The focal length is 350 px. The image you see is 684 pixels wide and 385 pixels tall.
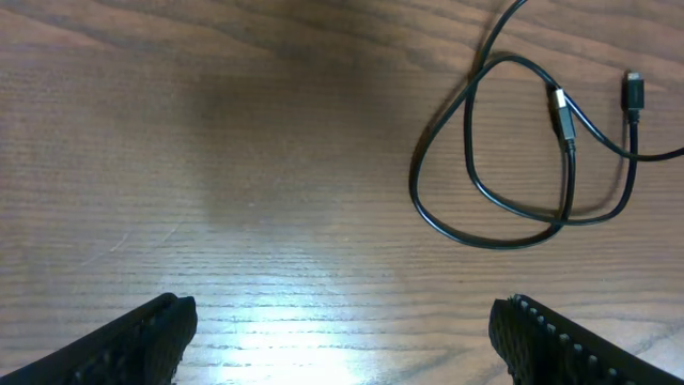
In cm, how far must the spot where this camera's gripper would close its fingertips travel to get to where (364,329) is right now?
13.0

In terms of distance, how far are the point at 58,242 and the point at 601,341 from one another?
22.5 cm

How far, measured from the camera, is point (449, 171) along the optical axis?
0.732ft

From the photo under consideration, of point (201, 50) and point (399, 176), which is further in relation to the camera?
point (399, 176)

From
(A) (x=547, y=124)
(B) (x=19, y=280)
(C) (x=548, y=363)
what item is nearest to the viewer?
(C) (x=548, y=363)

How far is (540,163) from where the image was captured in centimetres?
23.8

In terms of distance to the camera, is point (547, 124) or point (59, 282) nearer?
point (59, 282)

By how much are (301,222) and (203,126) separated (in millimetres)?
76

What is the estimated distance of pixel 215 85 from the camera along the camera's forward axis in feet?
0.624

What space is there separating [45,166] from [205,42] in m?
0.103

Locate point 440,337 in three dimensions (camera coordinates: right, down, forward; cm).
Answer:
(6.3, 9.4, 22.6)

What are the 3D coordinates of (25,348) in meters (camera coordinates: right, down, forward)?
(-0.162, 0.079, 0.175)

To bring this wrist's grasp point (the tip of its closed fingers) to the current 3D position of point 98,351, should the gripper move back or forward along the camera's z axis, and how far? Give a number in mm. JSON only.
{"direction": "back", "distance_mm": 28}

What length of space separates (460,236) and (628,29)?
7.87 inches

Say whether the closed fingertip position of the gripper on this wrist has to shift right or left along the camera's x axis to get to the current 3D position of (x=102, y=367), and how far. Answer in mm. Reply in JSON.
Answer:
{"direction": "left", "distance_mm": 47}

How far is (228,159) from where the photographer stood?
193 millimetres

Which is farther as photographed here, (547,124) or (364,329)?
(547,124)

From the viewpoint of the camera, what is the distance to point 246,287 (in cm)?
19.8

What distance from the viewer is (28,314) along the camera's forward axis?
0.572ft

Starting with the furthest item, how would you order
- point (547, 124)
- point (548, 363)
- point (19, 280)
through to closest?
point (547, 124), point (19, 280), point (548, 363)

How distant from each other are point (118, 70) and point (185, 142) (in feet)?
0.162

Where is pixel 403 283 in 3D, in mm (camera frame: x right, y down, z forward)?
(37, 57, 219)

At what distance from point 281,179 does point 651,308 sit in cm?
29.7

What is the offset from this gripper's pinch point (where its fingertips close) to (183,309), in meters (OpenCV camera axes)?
(-0.046, 0.000, 0.004)

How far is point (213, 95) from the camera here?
190 mm

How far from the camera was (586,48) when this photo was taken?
0.798 ft

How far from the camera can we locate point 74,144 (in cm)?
17.6
